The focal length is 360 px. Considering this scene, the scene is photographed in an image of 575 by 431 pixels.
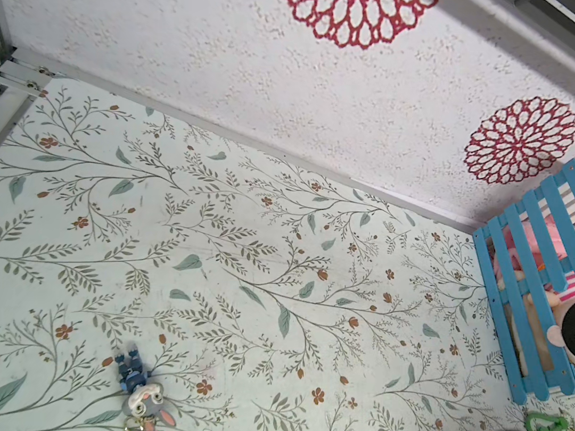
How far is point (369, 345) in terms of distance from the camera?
0.460 m

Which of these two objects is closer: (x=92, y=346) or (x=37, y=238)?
(x=92, y=346)

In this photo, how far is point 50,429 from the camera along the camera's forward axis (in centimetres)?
32.2

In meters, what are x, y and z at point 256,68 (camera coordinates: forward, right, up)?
(0.532, -0.038, 0.191)

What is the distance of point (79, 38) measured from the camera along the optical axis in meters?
0.541

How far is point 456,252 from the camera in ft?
2.025

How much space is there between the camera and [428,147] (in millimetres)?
589

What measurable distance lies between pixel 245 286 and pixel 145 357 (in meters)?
0.128

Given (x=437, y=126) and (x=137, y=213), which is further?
(x=437, y=126)

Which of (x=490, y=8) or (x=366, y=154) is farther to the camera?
(x=366, y=154)

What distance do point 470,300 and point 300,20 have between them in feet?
1.571

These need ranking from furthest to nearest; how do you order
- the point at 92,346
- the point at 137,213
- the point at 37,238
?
1. the point at 137,213
2. the point at 37,238
3. the point at 92,346

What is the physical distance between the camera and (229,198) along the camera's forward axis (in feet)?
1.690

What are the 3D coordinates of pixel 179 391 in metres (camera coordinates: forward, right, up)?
(0.366, -0.105, -0.167)

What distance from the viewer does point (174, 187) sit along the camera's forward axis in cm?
49.6

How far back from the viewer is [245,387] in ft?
1.267

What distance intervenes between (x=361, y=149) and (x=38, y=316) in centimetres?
47.4

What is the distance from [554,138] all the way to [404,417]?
479 millimetres

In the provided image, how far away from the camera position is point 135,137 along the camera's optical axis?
51.9cm

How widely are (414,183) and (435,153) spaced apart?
0.244 feet

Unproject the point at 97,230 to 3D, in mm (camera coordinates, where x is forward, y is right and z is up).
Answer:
(432, -205, -18)

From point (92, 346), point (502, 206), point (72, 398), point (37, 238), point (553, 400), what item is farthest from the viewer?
point (502, 206)

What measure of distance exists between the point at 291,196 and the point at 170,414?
31.5 centimetres
